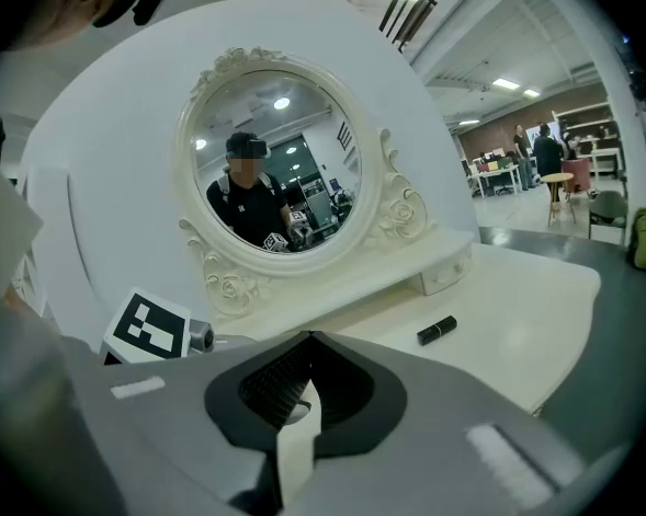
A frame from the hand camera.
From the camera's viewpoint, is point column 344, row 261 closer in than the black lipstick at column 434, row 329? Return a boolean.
False
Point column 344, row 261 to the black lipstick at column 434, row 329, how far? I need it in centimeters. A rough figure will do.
25 cm.
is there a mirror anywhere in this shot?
Yes, there's a round mirror in an ornate white frame.
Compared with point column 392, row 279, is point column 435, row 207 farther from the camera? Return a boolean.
True
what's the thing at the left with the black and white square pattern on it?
It's a white block with a black and white fiducial-style marker on its face.
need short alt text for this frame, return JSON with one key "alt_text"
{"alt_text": "Wrist-camera view of a gripper in front of a white vanity table, with an open office-like room in the background"}
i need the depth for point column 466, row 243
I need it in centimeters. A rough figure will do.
32 cm.
